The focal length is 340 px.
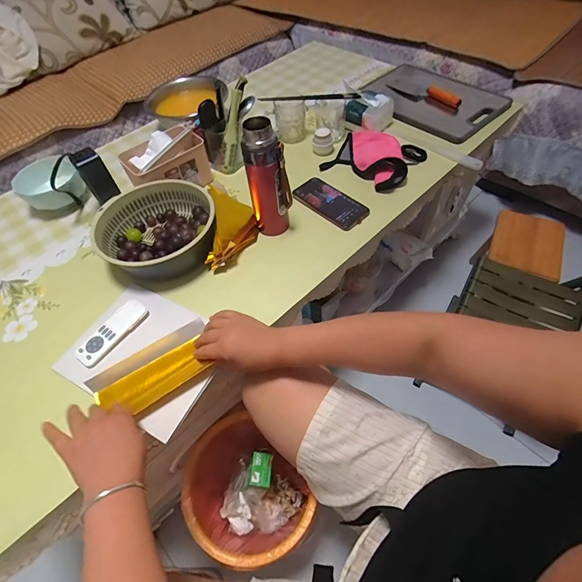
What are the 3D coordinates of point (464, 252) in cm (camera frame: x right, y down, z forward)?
(63.9, -14.1, 124.1)

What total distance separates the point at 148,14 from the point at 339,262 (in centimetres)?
175.4

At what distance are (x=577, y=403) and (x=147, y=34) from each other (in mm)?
2100

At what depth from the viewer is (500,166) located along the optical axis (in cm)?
126.4

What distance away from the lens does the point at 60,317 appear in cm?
61.7

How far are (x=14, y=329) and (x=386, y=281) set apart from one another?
928 millimetres

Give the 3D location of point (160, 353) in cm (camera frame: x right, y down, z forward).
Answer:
(-21.1, 10.1, 54.6)

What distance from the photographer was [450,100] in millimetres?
894

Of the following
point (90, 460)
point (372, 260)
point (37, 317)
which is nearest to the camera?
point (90, 460)

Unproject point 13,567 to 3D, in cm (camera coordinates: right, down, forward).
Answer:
(-35.7, 35.5, 43.5)

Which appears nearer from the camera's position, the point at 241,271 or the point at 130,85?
the point at 241,271

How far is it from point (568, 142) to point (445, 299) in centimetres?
63.1

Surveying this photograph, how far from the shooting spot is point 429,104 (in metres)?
0.922

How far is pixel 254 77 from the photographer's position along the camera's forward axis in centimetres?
109.2

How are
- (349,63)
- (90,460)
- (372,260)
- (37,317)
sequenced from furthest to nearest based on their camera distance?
(349,63), (372,260), (37,317), (90,460)

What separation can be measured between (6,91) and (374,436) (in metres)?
1.776

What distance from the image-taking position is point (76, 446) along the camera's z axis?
1.315 ft

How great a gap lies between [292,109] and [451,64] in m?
0.843

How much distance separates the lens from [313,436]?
481mm

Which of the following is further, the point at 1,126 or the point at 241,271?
the point at 1,126

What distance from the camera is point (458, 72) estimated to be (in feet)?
4.136

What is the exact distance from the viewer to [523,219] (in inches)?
38.54

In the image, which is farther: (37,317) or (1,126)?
(1,126)
